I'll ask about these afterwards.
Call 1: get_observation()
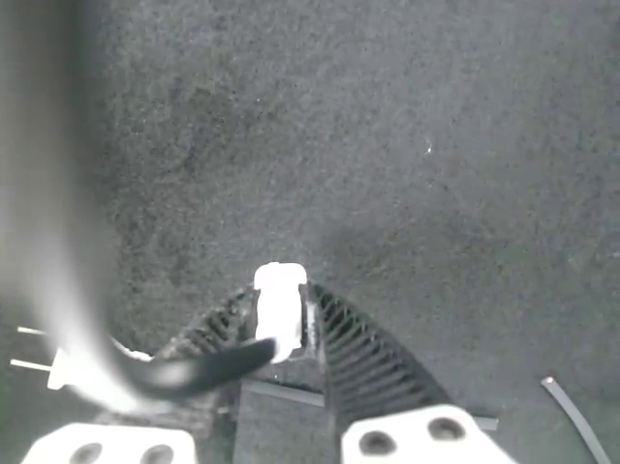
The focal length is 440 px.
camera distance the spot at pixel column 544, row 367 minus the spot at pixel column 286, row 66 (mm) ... 30
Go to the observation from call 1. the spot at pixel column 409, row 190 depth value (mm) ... 155
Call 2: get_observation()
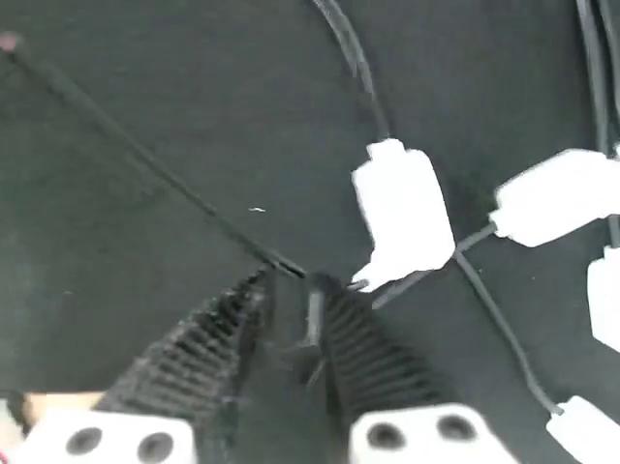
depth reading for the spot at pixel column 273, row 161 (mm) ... 195
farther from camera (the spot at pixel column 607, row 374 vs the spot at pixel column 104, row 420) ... spot at pixel column 607, row 374
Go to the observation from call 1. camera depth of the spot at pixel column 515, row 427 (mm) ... 181
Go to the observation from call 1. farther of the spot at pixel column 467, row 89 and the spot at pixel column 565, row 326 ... spot at pixel column 565, row 326
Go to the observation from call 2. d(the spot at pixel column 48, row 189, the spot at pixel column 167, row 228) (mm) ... 49
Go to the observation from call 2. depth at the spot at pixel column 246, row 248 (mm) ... 203
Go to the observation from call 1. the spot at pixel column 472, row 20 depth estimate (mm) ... 143
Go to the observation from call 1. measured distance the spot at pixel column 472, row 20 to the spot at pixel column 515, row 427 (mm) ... 157
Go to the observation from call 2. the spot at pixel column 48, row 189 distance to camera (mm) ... 180
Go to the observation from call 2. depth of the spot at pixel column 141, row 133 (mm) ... 182
